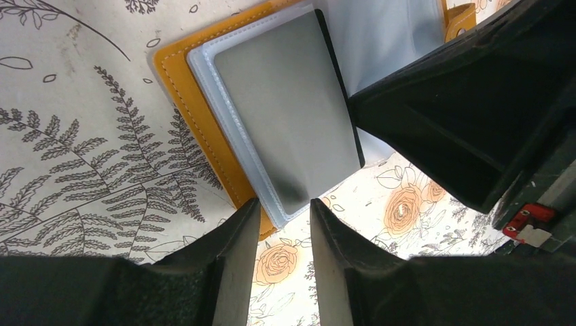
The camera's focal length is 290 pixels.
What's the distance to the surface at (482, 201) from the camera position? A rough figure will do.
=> 4 in
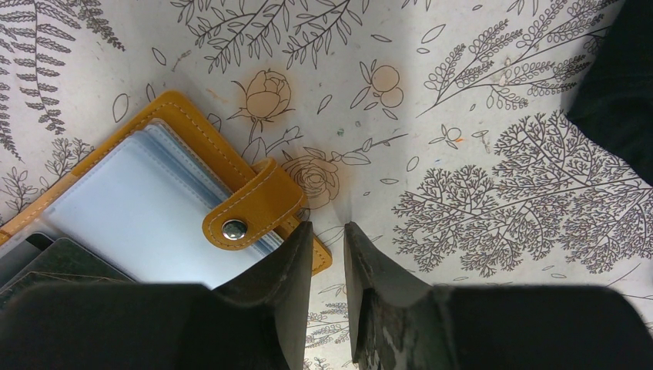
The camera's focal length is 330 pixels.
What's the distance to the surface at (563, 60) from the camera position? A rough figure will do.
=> 5 in
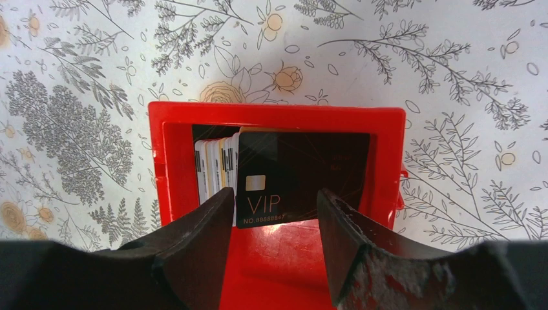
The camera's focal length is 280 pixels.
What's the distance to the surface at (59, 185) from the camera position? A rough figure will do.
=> 11 in
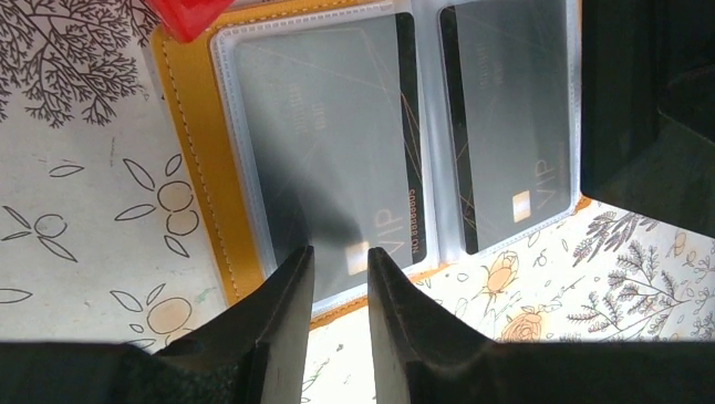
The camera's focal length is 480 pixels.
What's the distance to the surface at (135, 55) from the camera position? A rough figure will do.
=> 5 in
